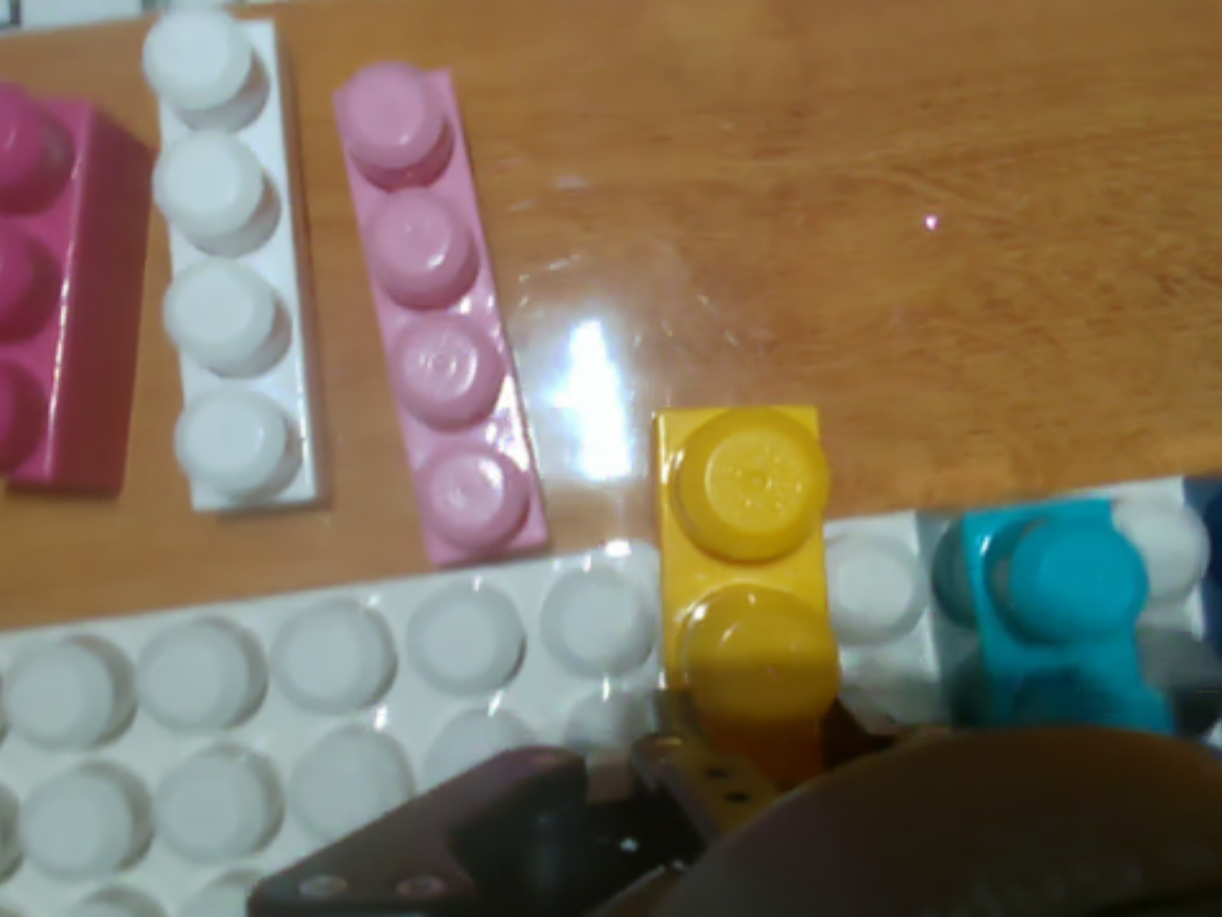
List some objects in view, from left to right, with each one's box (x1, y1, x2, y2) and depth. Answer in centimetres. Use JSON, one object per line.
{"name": "white toy brick", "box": [143, 10, 326, 512], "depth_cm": 27.3}
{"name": "magenta toy brick", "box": [334, 64, 547, 565], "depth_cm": 27.1}
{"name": "white toy baseplate", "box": [825, 476, 1209, 729], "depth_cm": 26.6}
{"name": "white toy brick", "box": [825, 512, 945, 723], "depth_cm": 26.5}
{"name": "blue toy brick", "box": [932, 499, 1174, 731], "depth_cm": 22.7}
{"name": "white toy brick", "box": [1090, 476, 1209, 637], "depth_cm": 26.5}

